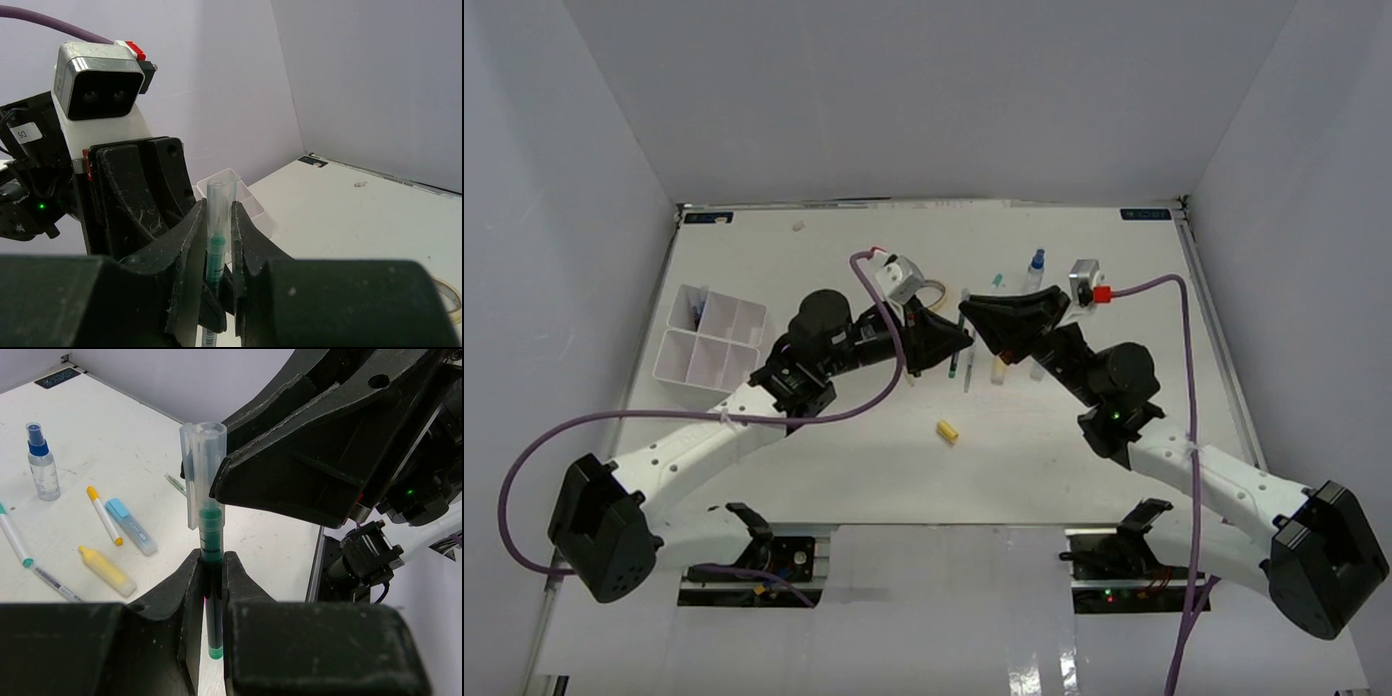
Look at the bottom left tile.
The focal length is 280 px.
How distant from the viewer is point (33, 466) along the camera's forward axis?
39.7 centimetres

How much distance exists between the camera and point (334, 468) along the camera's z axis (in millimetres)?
131

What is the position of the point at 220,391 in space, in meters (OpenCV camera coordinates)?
(-0.013, -0.308, 0.653)

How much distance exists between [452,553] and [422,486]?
0.633m

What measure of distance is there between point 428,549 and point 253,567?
49.4 cm

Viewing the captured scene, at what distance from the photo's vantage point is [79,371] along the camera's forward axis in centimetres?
68.6

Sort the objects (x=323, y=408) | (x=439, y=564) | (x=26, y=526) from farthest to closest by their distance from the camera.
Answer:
(x=439, y=564), (x=26, y=526), (x=323, y=408)

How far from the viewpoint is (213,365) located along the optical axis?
61.8cm

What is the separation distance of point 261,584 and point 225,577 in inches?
15.44

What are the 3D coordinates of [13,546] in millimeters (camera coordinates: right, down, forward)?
(-294, 30, 387)

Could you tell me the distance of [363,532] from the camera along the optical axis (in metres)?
0.431

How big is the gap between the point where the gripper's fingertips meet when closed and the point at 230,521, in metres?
0.395

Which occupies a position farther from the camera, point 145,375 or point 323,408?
point 145,375

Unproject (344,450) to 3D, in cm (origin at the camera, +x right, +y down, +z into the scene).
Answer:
(5.4, -3.4, 12.9)

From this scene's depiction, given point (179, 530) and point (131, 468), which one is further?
point (131, 468)

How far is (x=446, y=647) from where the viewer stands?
0.531 m

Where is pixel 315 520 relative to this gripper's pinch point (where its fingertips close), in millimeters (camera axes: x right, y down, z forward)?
(50, -19, -8)

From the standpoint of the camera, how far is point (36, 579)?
1.234ft

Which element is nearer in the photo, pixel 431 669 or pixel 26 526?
pixel 26 526

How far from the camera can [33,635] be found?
32mm

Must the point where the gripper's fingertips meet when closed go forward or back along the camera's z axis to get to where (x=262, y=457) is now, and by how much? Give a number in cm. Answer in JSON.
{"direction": "back", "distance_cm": 4.5}

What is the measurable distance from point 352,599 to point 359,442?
0.450 m

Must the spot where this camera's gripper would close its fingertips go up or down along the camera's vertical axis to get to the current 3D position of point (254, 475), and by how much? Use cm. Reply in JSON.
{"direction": "up", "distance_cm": 3.5}

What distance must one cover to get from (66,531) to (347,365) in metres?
0.428

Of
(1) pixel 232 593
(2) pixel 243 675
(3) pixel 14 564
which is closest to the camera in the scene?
(2) pixel 243 675

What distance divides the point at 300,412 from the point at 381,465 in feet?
0.200

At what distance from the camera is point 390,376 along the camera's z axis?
0.110 m
